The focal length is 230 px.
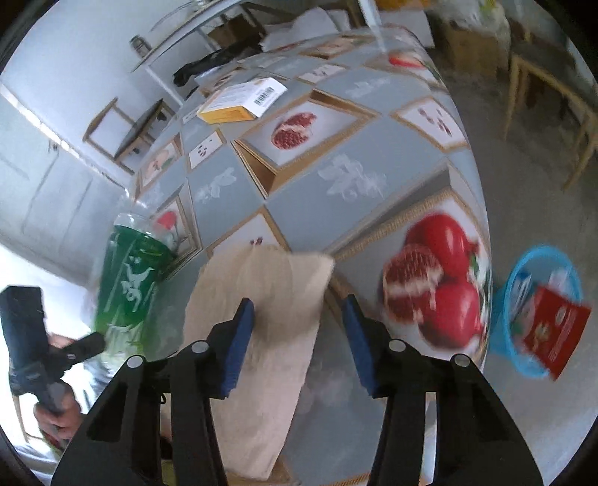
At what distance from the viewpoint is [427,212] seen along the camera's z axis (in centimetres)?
12.8

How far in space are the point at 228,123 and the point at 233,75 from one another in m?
0.282

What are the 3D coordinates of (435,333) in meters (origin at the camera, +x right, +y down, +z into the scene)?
(0.074, 0.046, 0.100)

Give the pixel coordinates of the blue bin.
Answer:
[538,310]

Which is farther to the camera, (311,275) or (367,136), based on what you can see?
(367,136)

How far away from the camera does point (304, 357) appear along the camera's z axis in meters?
0.119

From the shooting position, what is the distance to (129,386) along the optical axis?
51mm

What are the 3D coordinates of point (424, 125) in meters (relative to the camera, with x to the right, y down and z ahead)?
(0.110, -0.105, 0.156)

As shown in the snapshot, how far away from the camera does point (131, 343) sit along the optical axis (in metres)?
0.160

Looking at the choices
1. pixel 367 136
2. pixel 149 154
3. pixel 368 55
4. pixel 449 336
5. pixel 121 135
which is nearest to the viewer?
pixel 449 336

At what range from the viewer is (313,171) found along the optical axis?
0.186 meters

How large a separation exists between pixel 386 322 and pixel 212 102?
1.247ft

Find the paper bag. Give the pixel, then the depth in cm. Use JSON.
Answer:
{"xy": [262, 325], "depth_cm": 12.5}

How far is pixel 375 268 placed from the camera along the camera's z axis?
5.09 inches

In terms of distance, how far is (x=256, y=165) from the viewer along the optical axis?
0.223m

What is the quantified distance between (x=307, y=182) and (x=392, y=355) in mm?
148

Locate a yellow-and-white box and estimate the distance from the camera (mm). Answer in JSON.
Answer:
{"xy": [243, 99], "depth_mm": 252}

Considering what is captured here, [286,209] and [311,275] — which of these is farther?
[286,209]

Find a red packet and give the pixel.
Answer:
(553, 325)

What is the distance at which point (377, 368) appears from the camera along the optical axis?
0.068 m

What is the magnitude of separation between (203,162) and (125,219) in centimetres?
13.0
